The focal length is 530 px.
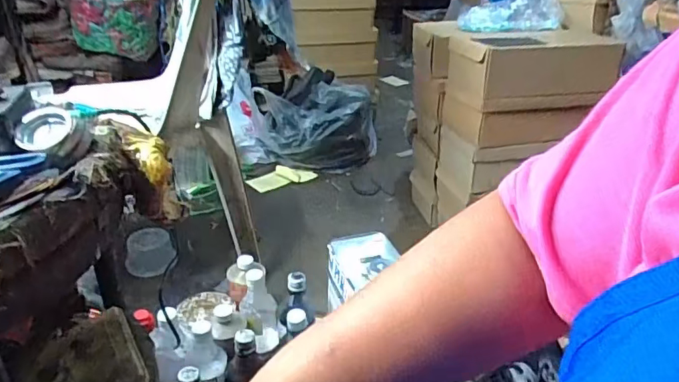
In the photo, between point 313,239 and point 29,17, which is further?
point 29,17

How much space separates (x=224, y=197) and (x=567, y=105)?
0.74 metres

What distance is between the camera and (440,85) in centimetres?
122.5

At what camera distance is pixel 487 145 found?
3.565 feet

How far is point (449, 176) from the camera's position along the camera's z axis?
3.992 feet

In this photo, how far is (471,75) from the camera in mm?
1075

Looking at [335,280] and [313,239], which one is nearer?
[335,280]

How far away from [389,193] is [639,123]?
132.4 cm

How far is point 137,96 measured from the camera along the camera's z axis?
3.811ft

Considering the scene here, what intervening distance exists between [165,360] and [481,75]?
0.76 meters

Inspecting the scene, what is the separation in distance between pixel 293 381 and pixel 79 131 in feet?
1.01

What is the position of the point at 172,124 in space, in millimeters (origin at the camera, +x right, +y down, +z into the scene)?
(-285, -114, 896)

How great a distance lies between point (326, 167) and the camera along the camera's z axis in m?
1.65

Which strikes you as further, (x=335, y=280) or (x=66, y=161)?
(x=335, y=280)

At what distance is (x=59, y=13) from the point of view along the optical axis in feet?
5.20

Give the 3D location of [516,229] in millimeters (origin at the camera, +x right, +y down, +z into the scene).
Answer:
(102, 22, 304)

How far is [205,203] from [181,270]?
0.26m

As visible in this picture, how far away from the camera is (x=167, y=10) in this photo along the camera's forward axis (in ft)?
5.31

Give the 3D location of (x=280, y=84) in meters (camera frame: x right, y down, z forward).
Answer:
(-0.192, -0.347, 1.710)

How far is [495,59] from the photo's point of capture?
102.1cm

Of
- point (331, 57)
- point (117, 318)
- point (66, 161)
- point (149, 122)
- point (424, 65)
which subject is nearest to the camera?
point (66, 161)

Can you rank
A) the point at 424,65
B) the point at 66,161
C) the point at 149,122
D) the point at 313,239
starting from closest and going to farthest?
the point at 66,161 < the point at 149,122 < the point at 424,65 < the point at 313,239

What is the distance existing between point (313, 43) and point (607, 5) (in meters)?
0.95
